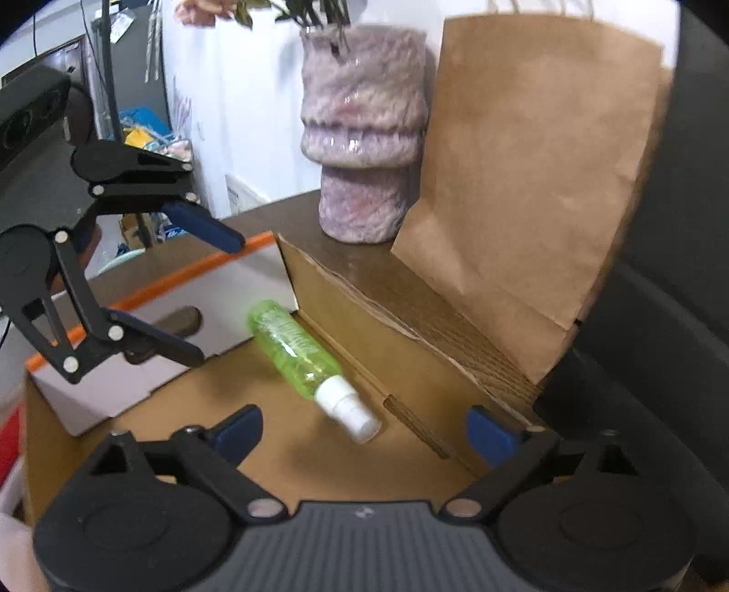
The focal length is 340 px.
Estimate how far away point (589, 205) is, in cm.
16.8
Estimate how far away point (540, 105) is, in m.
0.169
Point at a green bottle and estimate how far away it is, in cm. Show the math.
Pixel: (310, 369)
Edges: (295, 389), (330, 355)
Size in the image = sqrt((330 - 295)^2 + (389 - 355)^2) = 49 px
True size ≈ 3.2 cm
Depth = focal length * true size / size in the image = 340 * 3.2 / 49 = 22.2 cm
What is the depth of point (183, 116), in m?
1.374
